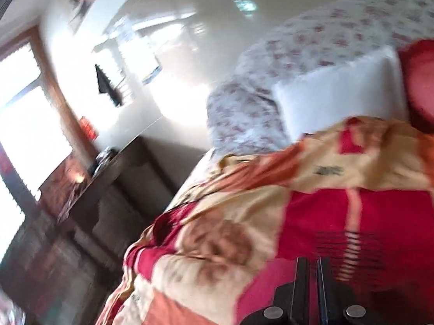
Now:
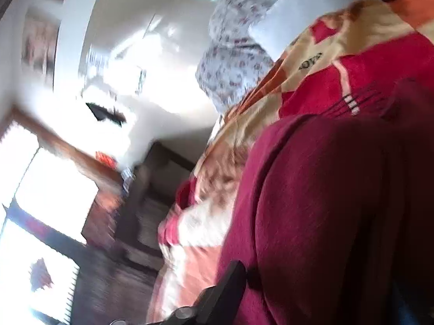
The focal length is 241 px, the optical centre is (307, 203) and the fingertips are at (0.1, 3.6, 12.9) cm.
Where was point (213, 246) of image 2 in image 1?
[193, 313]
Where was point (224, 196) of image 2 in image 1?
[213, 271]
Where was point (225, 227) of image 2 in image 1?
[213, 307]
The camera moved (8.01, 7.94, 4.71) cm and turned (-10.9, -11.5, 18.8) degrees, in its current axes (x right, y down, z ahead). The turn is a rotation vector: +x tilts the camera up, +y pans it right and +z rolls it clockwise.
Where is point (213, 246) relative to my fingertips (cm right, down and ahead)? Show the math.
In image 1: (193, 313)
Lens distortion: too large to triangulate
Estimated depth: about 33.6 cm
Right of the camera: about -13.9 cm
Down from the camera: about 6.4 cm
Offset = (right, down, depth) - fingertips = (-13.9, 6.4, 33.6) - (0.1, 3.6, 12.9) = (-14.0, 2.8, 20.7) cm
Between the fingers? no
